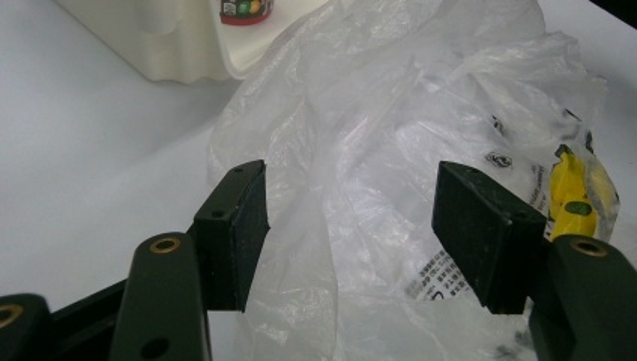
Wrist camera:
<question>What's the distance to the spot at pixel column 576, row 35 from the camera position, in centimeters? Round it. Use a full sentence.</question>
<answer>Seen from the camera, the spot at pixel column 576, row 35 lies at a depth of 38 centimeters.</answer>
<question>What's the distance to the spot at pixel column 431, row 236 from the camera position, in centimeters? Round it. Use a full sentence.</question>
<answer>Seen from the camera, the spot at pixel column 431, row 236 lies at a depth of 20 centimeters.</answer>
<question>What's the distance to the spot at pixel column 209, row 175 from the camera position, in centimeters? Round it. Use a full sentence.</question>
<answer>Seen from the camera, the spot at pixel column 209, row 175 lies at a depth of 18 centimeters.</answer>
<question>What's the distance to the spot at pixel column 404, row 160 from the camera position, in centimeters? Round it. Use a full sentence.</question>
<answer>Seen from the camera, the spot at pixel column 404, row 160 lies at a depth of 22 centimeters.</answer>
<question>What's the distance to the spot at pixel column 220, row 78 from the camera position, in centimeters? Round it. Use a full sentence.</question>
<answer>Seen from the camera, the spot at pixel column 220, row 78 lies at a depth of 21 centimeters.</answer>
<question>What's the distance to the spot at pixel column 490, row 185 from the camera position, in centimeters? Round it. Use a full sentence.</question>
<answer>Seen from the camera, the spot at pixel column 490, row 185 lies at a depth of 9 centimeters.</answer>
